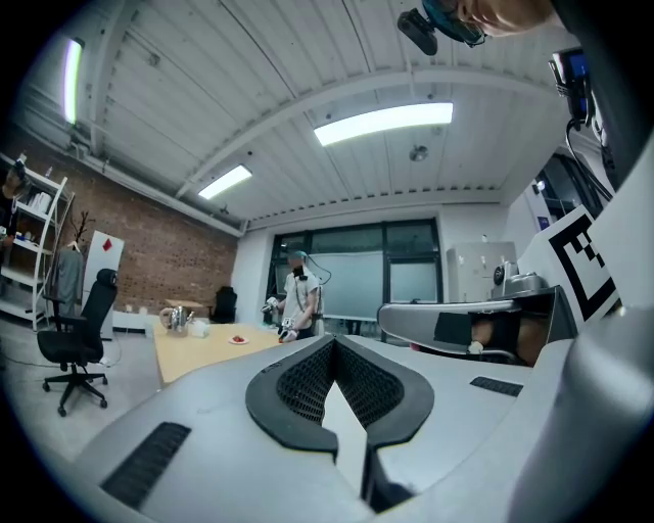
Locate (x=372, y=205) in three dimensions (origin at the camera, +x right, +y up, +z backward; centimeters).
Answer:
(71.7, 90.8, -249.2)

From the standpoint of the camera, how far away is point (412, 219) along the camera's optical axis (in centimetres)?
254.0

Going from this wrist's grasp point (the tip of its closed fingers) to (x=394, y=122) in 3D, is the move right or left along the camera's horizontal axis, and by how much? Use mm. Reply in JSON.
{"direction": "right", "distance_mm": 513}

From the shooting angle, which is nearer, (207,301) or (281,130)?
(281,130)

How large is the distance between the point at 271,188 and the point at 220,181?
0.88 meters

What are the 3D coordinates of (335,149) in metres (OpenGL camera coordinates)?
(0.068, 1.340, -1.653)

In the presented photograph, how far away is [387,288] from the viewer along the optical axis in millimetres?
2446

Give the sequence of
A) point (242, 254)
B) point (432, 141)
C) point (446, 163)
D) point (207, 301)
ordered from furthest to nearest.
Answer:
1. point (242, 254)
2. point (207, 301)
3. point (446, 163)
4. point (432, 141)

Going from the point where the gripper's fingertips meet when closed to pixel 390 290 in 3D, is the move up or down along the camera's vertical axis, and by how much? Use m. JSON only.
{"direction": "down", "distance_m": 0.472}

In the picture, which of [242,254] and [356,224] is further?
[242,254]

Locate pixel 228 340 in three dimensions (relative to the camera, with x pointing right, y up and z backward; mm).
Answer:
(-734, -589, -923)

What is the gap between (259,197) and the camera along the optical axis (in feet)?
8.84

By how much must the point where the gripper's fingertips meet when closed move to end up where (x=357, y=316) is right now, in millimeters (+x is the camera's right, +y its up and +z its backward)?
(461, -936, -2461)

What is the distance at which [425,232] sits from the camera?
2.47 metres

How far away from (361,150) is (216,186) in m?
2.03

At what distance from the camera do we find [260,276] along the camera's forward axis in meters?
3.17

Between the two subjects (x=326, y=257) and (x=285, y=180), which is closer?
(x=285, y=180)

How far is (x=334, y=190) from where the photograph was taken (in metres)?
2.44

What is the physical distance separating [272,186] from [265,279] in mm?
1972

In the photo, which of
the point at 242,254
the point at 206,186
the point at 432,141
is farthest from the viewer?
the point at 242,254

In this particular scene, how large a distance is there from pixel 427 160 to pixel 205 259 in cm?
446.1

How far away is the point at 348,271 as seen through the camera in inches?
111.20

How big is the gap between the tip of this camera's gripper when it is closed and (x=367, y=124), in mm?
1499

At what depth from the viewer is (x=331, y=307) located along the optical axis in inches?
109.00

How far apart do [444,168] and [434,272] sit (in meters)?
1.58

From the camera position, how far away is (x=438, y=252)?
2.23 m

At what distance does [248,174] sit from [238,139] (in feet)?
1.43
